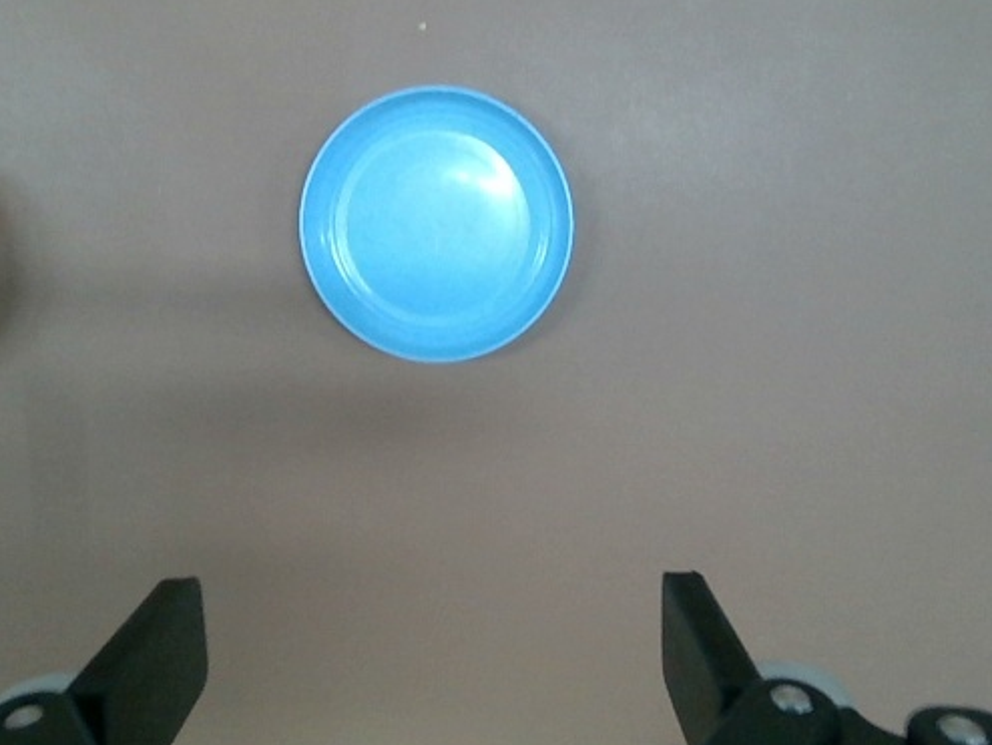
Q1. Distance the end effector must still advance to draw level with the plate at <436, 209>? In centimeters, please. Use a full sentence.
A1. Counting only the direction the gripper points, the plate at <436, 209> is ahead of the jaw tips by 42.0 cm.

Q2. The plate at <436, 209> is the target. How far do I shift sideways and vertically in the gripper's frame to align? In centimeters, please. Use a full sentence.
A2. In gripper coordinates, pointing the fingers straight at the plate at <436, 209> calls for a shift of 2.0 cm to the left and 8.1 cm up.

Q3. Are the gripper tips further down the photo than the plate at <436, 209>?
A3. Yes.

